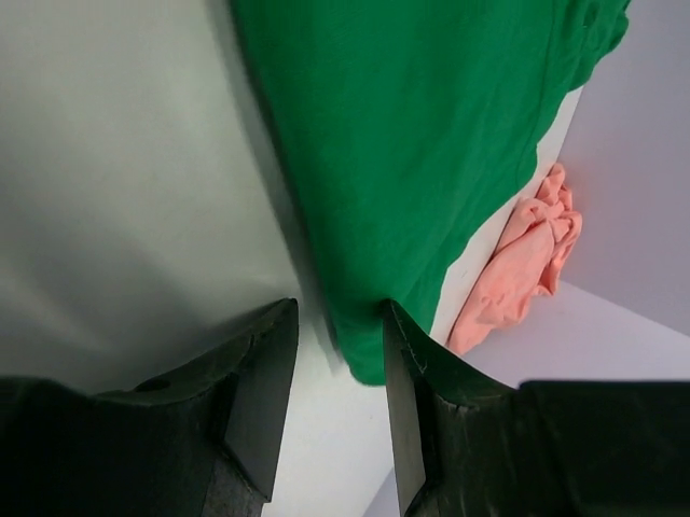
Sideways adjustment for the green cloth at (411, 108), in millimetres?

20 to the right

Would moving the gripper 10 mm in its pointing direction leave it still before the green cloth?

Yes

